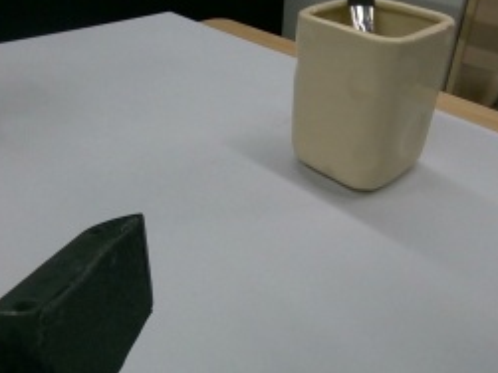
Grasp planning: width of the cream ceramic square cup?
A. 5 cm
B. 9 cm
Answer:
B
From this vantage point, how far off is the silver-ferruled makeup brush?
A. 62 cm
B. 29 cm
Answer:
B
Give me a length estimate for the cream ceramic square cup.
A. 13 cm
B. 8 cm
Answer:
A
How far away does the cream ceramic square cup sit from the point where this was shot?
A. 24 cm
B. 47 cm
C. 12 cm
Answer:
A
